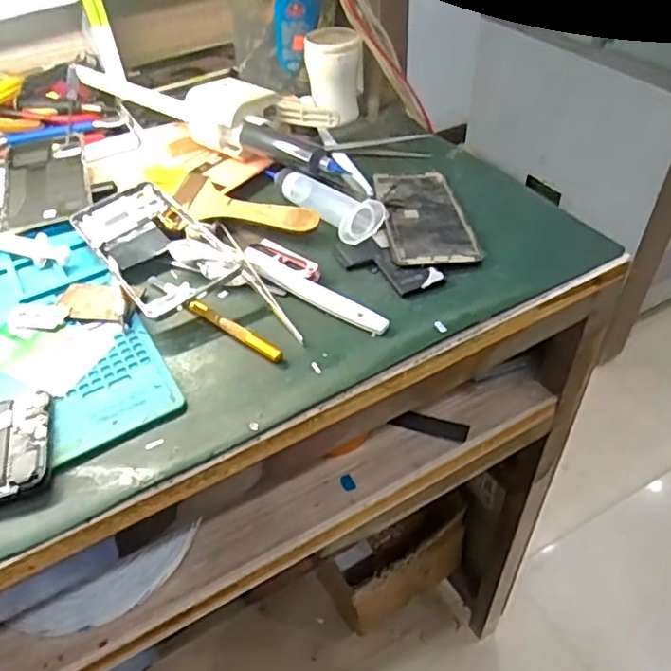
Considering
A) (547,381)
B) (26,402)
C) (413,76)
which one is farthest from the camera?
(413,76)

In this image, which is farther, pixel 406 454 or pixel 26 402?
pixel 406 454

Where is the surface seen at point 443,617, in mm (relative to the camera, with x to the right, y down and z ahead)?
(180, 472, 1002)

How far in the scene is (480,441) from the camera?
0.52 m

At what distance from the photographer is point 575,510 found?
3.743 ft

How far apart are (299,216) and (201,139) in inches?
6.15

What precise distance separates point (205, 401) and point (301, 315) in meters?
0.09

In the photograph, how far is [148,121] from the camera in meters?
0.65

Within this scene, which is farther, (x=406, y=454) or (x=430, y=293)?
(x=406, y=454)

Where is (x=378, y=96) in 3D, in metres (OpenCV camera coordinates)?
(0.044, -0.243, 0.609)

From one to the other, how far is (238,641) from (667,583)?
0.72m

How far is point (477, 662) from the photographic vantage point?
3.123ft

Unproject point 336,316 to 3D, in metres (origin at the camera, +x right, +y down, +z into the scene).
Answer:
(0.001, -0.013, 0.411)

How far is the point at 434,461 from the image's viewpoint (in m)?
0.51

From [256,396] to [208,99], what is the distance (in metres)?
0.32

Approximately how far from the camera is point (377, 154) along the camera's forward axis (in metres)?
0.57

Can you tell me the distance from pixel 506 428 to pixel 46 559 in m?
0.38

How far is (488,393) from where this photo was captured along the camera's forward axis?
1.810ft

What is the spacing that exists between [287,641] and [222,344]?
0.77m

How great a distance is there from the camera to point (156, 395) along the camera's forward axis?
1.214 ft

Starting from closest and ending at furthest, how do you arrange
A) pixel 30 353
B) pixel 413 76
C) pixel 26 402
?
1. pixel 26 402
2. pixel 30 353
3. pixel 413 76

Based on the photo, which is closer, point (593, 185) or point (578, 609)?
point (578, 609)

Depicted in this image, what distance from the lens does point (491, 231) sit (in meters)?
0.47
